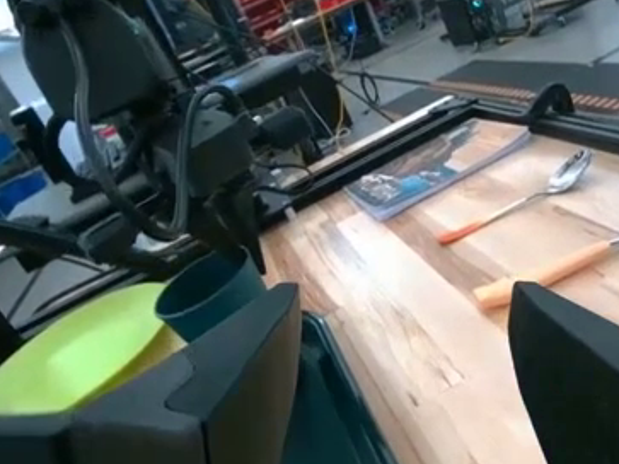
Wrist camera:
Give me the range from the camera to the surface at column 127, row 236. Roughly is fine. 37 centimetres
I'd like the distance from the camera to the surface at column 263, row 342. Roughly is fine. 8 centimetres
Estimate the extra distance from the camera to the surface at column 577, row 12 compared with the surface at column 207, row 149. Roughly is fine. 383 centimetres
